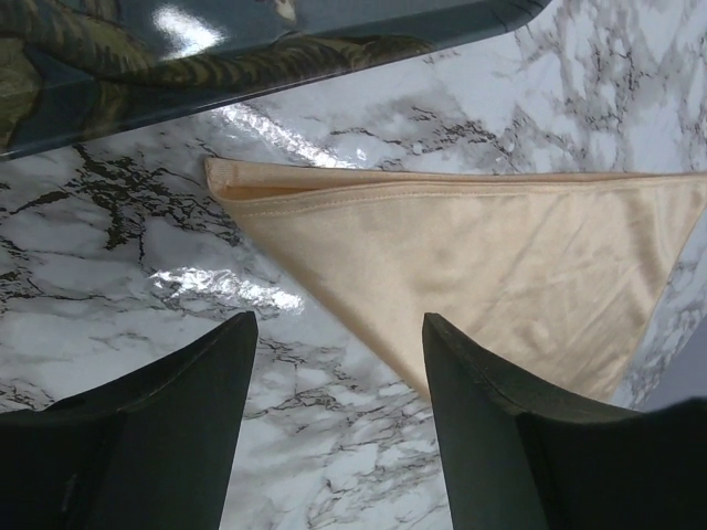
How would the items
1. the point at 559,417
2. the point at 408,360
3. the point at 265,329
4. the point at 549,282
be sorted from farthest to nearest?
the point at 549,282
the point at 408,360
the point at 265,329
the point at 559,417

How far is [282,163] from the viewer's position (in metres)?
0.166

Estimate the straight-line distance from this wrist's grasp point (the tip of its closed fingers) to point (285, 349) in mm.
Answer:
67

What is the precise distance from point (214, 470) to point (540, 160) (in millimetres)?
234

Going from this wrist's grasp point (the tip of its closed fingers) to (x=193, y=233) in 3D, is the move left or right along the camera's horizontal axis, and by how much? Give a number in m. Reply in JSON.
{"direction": "left", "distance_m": 0.053}

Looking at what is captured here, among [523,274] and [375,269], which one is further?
[523,274]

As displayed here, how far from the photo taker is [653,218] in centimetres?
37.2

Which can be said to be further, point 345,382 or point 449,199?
point 345,382

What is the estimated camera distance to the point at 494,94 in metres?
0.210

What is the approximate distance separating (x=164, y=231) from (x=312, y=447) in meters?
0.159

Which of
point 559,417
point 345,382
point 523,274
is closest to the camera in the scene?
point 559,417

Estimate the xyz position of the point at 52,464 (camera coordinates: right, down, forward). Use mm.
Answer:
(-37, 24, 52)

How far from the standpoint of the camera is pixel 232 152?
15.4 centimetres

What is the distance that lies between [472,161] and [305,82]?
114 millimetres

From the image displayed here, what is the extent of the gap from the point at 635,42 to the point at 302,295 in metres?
0.246

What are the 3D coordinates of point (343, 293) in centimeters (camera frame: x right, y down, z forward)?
(-0.7, 1.1, 21.1)

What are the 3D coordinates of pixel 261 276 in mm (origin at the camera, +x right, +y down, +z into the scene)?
(-40, 3, 182)

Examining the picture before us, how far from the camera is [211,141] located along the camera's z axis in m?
0.148

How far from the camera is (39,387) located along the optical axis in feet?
0.497

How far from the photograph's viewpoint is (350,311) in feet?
0.722

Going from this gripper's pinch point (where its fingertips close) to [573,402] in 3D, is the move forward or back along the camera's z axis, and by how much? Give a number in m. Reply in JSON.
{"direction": "back", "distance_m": 0.074}

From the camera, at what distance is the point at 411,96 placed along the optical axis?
0.184 m

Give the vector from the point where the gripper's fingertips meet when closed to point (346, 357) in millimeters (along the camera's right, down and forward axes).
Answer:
(1, 28, 84)

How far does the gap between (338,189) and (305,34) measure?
5.8 centimetres

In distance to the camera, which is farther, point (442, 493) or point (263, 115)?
point (442, 493)

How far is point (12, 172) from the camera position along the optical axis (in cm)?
12.2

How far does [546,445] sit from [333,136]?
144 millimetres
